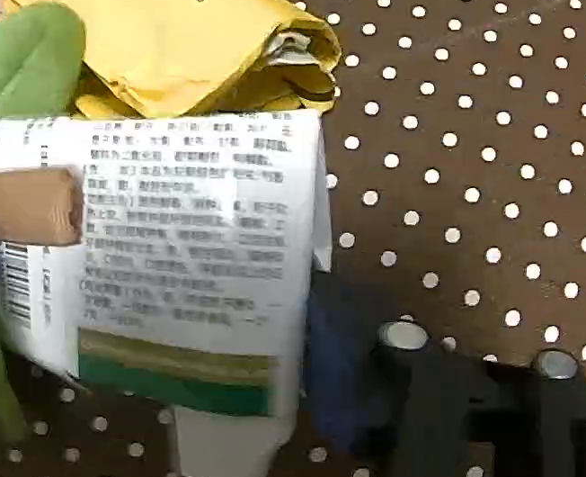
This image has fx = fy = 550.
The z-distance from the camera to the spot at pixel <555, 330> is 125 mm.
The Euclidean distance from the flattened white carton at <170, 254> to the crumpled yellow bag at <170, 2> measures 60 mm.
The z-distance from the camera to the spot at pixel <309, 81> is 141 mm.
